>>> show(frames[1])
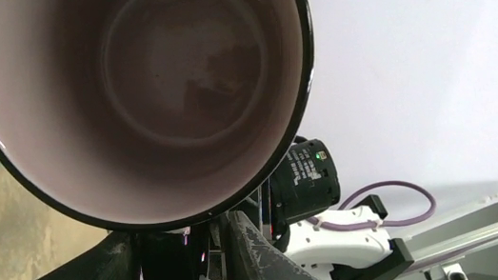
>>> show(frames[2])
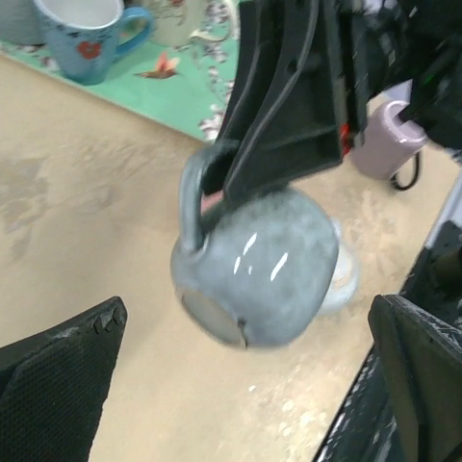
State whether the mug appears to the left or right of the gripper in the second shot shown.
Left
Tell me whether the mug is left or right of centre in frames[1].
Left
